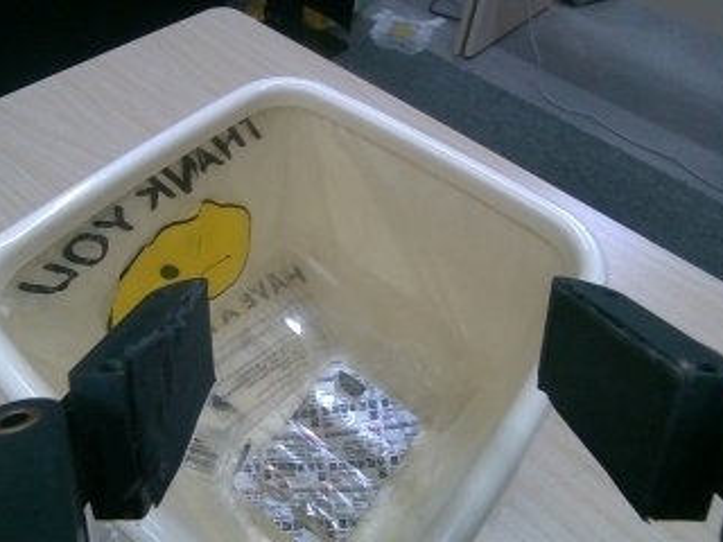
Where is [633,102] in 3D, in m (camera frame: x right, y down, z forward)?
(0.837, -0.520, 1.562)

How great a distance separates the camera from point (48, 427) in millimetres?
57

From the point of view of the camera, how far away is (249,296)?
0.924ft

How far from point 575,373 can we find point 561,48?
6.249 feet

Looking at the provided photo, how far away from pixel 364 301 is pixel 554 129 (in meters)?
1.370

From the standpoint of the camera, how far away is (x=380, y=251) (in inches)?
9.64

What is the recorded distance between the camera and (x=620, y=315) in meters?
0.082

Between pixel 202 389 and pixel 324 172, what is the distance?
160mm

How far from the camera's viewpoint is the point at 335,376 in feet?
0.914

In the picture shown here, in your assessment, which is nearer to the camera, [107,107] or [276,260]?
[276,260]

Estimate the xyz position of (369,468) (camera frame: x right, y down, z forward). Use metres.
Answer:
(0.004, 0.102, 0.253)

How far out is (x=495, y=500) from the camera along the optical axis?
0.118m

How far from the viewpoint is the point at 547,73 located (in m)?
1.614

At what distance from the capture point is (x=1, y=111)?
390mm

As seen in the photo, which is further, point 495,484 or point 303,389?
point 303,389

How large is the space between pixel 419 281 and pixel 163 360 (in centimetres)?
17.6

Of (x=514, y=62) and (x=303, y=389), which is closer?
(x=303, y=389)

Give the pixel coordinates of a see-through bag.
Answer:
(195, 254)
